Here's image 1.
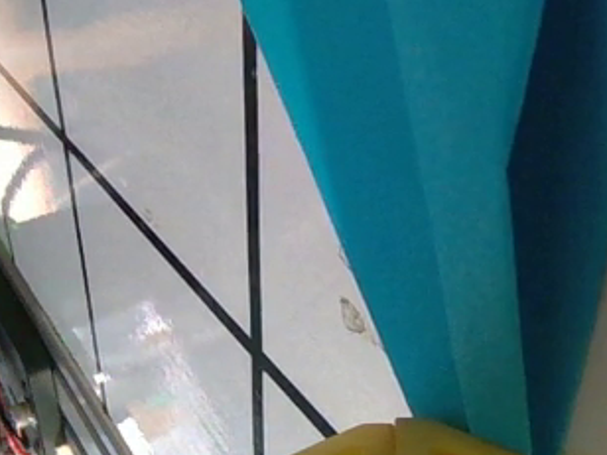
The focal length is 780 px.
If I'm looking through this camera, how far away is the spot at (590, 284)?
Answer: The spot at (590, 284) sits about 68 millimetres away.
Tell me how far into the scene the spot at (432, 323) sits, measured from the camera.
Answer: It's roughly 84 millimetres from the lens.
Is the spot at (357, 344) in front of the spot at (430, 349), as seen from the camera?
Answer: no
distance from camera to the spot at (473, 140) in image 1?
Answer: Close to 70 millimetres.
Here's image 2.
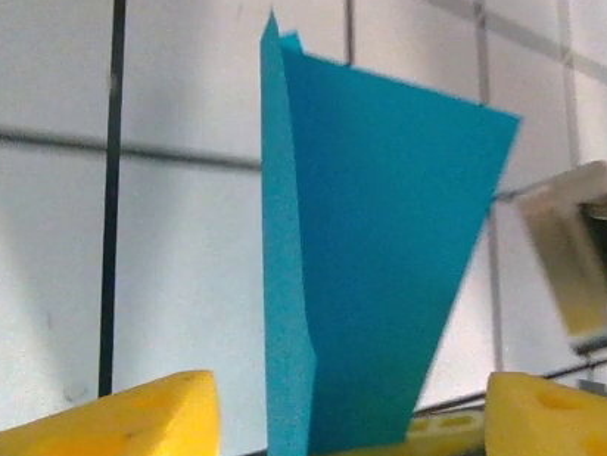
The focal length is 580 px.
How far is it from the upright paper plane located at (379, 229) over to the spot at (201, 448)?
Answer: Looks like 78 millimetres.
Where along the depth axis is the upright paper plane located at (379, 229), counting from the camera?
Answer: 150 millimetres or so.
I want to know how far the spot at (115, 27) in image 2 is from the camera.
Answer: It's about 182 millimetres away.
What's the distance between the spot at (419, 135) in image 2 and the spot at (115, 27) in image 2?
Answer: It comes to 103 millimetres.
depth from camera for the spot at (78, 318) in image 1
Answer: Estimated at 261 millimetres.
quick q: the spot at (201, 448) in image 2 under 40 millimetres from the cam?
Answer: no
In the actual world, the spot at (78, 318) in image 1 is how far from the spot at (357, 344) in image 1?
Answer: Close to 171 millimetres.
